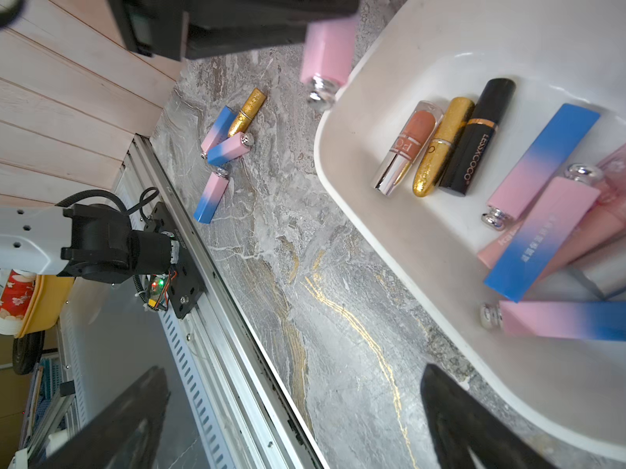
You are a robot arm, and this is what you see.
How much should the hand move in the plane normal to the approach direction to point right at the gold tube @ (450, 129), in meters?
0.115 right and 0.063 up
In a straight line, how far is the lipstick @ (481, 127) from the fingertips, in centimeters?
20.2
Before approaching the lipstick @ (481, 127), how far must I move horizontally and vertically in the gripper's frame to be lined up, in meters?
0.131 right and 0.066 up
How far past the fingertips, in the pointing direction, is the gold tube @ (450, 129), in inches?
6.0
